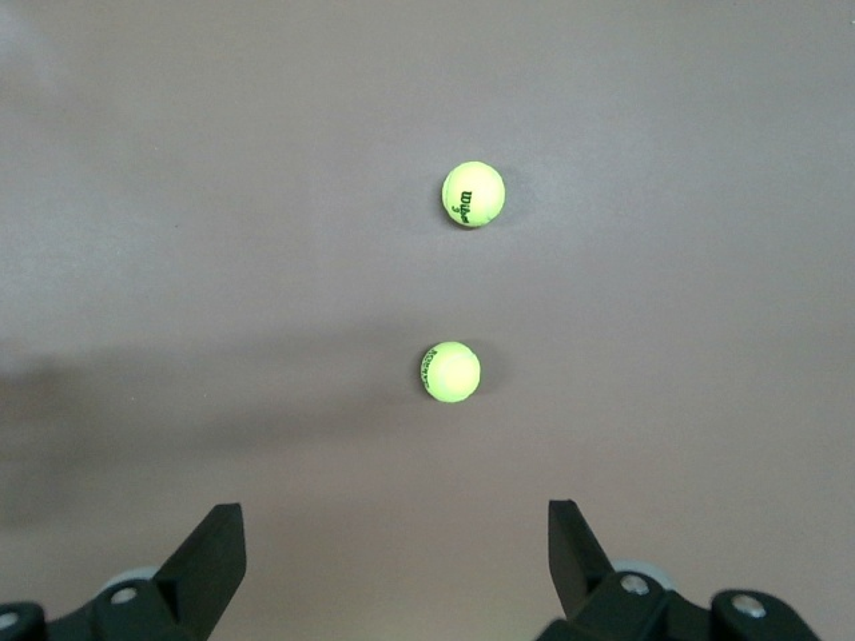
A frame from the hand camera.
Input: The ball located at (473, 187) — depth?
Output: 53.0 cm.
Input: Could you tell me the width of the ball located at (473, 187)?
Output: 6.5 cm.
